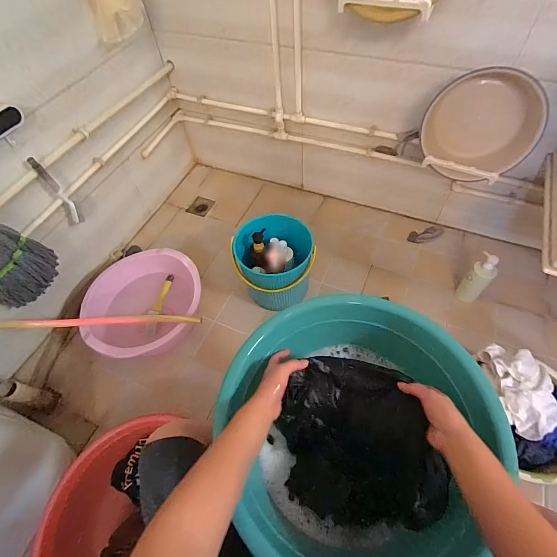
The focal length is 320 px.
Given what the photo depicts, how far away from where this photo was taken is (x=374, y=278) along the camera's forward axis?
1.219 metres

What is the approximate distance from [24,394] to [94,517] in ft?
1.323

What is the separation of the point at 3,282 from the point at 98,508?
2.061 feet

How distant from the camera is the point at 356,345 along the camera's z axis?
2.256 feet

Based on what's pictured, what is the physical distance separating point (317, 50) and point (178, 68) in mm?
606

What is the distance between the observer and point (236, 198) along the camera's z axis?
154.1 centimetres

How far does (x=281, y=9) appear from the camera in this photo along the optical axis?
0.972 metres

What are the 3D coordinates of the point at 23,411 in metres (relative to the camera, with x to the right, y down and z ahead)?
(-0.735, 0.384, 0.934)

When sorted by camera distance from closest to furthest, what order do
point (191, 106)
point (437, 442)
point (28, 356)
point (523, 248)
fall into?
point (437, 442) → point (28, 356) → point (523, 248) → point (191, 106)

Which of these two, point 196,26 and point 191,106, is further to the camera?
point 191,106

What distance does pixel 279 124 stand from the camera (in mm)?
1268

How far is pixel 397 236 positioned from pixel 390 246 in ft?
0.227

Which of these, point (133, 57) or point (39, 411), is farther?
point (133, 57)

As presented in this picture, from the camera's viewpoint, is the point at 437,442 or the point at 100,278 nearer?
the point at 437,442

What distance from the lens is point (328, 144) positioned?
4.168 ft

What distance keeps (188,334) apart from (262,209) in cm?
63.5

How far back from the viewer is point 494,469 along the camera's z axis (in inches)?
15.11

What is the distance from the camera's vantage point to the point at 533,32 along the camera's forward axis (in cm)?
78.7

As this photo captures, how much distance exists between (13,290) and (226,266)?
26.85 inches

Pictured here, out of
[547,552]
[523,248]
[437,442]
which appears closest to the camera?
[547,552]

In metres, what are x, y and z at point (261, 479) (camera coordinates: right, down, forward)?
(-0.029, 0.339, 0.546)

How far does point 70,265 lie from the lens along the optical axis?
45.72 inches

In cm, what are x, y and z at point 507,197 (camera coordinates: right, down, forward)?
(78.0, -27.5, 110.4)
